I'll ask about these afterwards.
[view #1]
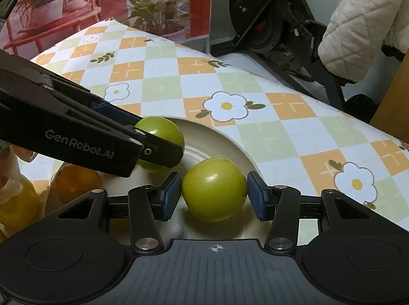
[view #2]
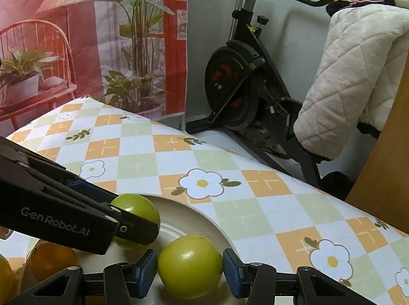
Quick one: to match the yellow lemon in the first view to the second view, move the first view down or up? down
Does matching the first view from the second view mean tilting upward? no
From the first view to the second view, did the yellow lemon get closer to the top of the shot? no
